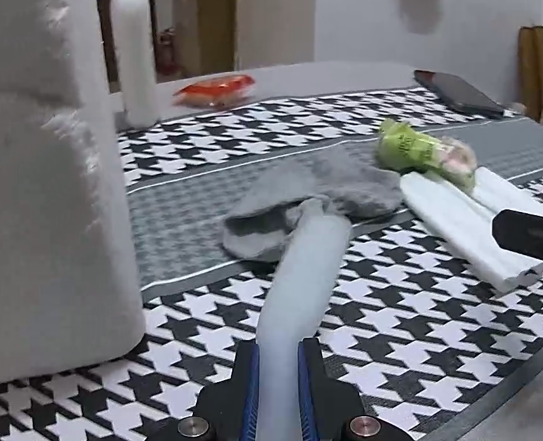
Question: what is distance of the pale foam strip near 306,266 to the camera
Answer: 15.1cm

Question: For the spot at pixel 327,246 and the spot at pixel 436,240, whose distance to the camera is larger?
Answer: the spot at pixel 436,240

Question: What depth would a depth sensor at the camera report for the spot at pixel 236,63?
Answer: 214.2cm

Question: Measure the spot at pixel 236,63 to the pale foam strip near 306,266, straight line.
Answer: 221.1cm

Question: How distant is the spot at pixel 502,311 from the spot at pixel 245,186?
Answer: 18.6cm

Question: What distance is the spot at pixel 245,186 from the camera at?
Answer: 27.6cm

